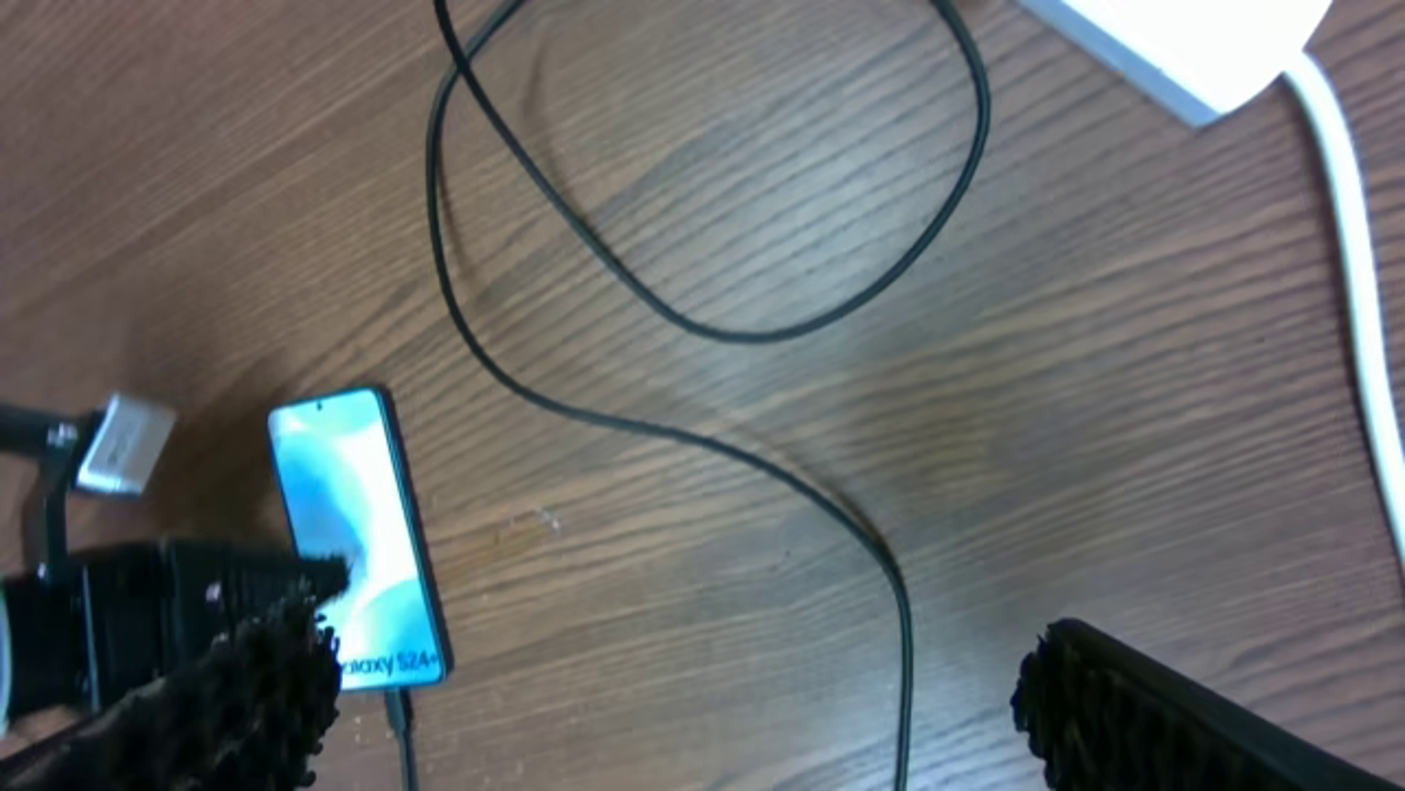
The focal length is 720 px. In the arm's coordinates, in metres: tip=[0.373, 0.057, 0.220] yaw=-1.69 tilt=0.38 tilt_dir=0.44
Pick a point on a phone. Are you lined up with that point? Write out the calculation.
Phone: at (339, 451)
Going straight down, the gripper lands at: (805, 416)
Offset right in the picture ≈ -0.238 m
Offset up in the picture ≈ -0.025 m
Picture right, in the arm's axes = (cos(yaw), sin(yaw)) = (cos(-1.69), sin(-1.69)) = (-0.119, -0.993)
Picture up, in the arm's axes = (-sin(yaw), cos(yaw)) = (0.993, -0.119)
Move = offset right × picture right + offset up × picture up = -0.238 × (-0.119, -0.993) + (-0.025) × (0.993, -0.119) = (0.003, 0.239) m
Goal = tip + move = (0.373, 0.057) + (0.003, 0.239) = (0.376, 0.296) m
Length of the move = √(0.003² + 0.239²) = 0.239 m
Lined up (within 0.02 m)? 0.239 ≥ 0.02, so no
